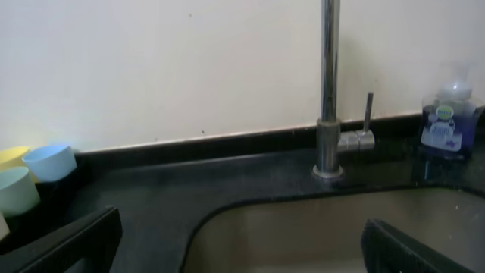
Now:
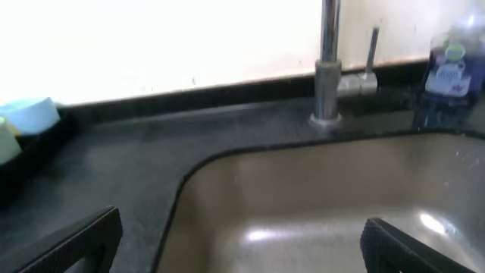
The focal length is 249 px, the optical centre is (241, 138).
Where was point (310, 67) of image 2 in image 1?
[311, 122]
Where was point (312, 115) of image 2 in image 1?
[315, 168]
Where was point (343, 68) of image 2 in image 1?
[343, 122]
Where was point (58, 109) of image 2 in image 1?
[76, 156]
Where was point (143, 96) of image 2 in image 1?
[156, 146]
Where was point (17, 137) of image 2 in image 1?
[37, 185]
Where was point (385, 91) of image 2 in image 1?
[383, 143]
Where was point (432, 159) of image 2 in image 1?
[433, 213]
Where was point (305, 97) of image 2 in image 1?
[307, 148]
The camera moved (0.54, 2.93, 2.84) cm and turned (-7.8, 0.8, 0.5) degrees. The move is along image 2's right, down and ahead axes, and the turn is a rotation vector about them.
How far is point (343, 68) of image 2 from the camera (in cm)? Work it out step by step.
Match in image 1: (343, 122)
Lens distortion: small
Without the rotation = (343, 122) rotated by (7.8, -0.8, -0.5) degrees = (341, 87)
Shift in y = 87 - 68 = 19 px
Pixels from centre = 87 - 138 = -51 px
Depth = (focal length * move down - pixels from centre * move ahead) / shift = (249 * 2.93 - (-51) * 2.84) / 19 = (729.57 - (-144.84)) / 19 = 874.41 / 19 = 46.0 cm
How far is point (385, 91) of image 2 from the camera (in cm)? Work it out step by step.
Match in image 1: (383, 143)
Lens distortion: small
Without the rotation = (383, 143) rotated by (7.8, -0.8, -0.5) degrees = (379, 108)
Shift in y = 108 - 91 = 17 px
Pixels from centre = 108 - 138 = -30 px
Depth = (focal length * move down - pixels from centre * move ahead) / shift = (249 * 2.93 - (-30) * 2.84) / 17 = (729.57 - (-85.2)) / 17 = 814.77 / 17 = 47.9 cm
